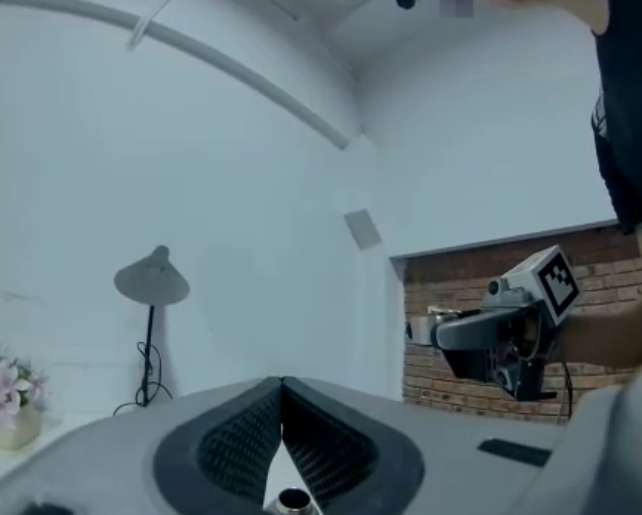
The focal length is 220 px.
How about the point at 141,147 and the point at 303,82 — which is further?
the point at 303,82

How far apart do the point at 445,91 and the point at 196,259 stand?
157.5 centimetres

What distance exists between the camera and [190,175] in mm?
627

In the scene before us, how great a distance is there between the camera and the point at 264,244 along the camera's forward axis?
79.9 centimetres

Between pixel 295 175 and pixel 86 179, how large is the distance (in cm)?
80.0

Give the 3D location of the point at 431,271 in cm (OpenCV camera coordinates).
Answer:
(59.2, 7.0, 117.0)

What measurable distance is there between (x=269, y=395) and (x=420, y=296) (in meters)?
1.239

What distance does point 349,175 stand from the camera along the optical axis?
132.1cm

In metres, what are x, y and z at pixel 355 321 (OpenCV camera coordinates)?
(0.184, 0.328, 1.128)

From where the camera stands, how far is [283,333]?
79.2 centimetres

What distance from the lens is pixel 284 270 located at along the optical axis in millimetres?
849

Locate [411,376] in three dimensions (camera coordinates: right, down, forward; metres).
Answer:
(0.505, 0.623, 1.092)

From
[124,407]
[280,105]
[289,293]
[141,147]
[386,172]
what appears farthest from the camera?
[386,172]

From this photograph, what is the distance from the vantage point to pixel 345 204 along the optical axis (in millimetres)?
1234

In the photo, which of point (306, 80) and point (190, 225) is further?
point (306, 80)

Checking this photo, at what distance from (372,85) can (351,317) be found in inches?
64.52

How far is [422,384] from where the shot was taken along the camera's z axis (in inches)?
41.26

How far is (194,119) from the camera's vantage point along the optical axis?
66.4 centimetres

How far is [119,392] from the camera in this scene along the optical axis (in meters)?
0.364

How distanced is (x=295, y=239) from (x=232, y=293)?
35.7cm

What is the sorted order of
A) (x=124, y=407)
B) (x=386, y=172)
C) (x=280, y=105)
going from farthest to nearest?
(x=386, y=172) → (x=280, y=105) → (x=124, y=407)

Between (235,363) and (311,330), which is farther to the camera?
(311,330)

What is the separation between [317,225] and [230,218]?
43.1 centimetres
